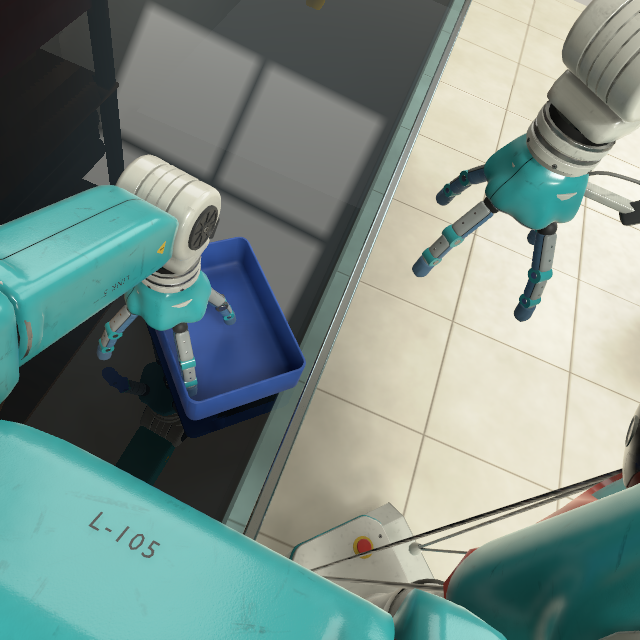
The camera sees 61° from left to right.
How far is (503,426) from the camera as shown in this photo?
1.737 meters

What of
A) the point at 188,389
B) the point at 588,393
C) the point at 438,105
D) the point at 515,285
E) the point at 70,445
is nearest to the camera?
the point at 70,445

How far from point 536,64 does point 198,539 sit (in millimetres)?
3350

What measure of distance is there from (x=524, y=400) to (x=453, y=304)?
0.405 m

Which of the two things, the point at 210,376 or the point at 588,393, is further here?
the point at 588,393

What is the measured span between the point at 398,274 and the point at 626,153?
1.585 metres

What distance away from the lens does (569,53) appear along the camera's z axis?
36.6 cm

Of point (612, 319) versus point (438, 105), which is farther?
point (438, 105)

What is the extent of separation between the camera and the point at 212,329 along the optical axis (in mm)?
680

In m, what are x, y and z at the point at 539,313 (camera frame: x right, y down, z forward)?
(0.813, -0.024, 2.021)

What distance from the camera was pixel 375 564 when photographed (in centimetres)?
120.2

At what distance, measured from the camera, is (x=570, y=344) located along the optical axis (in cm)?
197.8

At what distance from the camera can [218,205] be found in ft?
1.521

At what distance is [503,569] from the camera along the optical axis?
32.9 centimetres

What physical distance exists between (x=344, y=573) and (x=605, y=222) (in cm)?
195.8

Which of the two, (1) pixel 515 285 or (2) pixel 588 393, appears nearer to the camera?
(2) pixel 588 393

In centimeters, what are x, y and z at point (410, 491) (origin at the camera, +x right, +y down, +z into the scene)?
(25.8, 48.9, 155.6)

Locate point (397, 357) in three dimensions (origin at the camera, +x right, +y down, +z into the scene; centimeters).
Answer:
(25.3, 12.2, 178.0)

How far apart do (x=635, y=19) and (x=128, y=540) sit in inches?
15.35

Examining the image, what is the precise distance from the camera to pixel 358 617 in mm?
183

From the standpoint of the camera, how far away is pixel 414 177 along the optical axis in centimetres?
225.4

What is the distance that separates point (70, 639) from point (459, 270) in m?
1.996

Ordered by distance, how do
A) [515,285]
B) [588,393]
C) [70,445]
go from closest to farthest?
[70,445] → [588,393] → [515,285]
